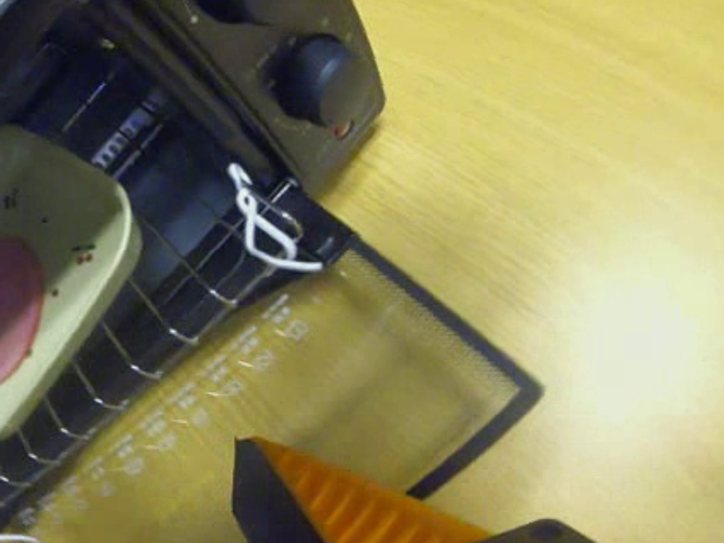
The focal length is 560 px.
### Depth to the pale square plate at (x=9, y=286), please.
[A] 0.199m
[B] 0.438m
A

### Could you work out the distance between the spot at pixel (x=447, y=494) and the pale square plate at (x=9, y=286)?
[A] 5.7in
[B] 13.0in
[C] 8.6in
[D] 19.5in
C

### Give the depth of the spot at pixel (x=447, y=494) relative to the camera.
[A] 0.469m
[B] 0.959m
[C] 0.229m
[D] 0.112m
C

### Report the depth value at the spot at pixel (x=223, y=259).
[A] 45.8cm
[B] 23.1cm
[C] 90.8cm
B

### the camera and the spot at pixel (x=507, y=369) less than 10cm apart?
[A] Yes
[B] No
B

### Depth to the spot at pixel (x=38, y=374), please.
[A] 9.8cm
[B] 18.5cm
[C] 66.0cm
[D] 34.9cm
B

